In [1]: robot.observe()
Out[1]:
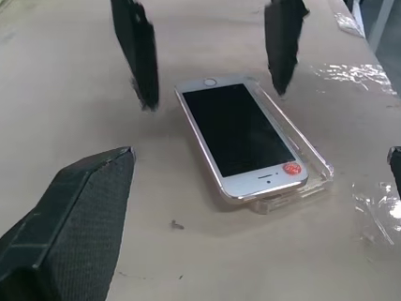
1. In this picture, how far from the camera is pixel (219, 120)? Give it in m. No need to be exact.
0.25
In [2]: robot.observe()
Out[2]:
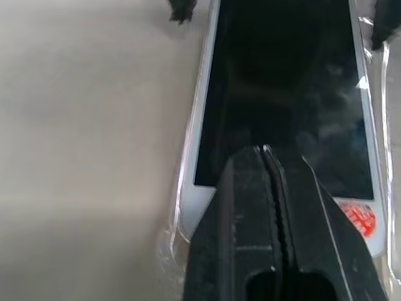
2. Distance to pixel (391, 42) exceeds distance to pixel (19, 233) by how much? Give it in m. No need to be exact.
0.04
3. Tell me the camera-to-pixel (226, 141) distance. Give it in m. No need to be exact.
0.10
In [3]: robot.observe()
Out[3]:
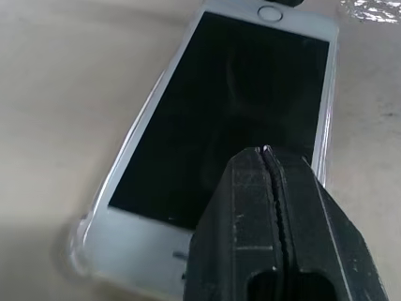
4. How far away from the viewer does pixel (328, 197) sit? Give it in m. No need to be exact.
0.07
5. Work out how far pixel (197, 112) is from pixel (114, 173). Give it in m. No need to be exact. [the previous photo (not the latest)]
0.03
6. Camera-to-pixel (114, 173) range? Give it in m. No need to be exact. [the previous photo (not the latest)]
0.11
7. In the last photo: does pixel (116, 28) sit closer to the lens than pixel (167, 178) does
No
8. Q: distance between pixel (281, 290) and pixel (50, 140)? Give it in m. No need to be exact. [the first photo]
0.18
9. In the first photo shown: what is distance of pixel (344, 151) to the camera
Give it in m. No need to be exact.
0.25
